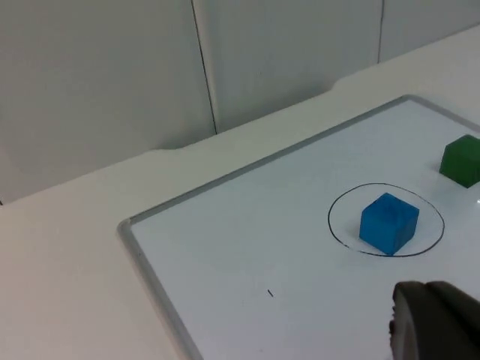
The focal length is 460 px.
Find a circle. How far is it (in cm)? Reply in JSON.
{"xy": [346, 210], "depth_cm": 65.0}
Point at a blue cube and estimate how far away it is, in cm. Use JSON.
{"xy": [388, 219], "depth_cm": 55.5}
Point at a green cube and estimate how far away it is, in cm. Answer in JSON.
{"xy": [460, 161], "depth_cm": 64.8}
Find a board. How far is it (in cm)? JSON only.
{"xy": [257, 266], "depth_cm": 58.8}
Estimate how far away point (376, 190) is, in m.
0.676
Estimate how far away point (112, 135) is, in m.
0.794
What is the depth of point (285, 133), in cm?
83.0
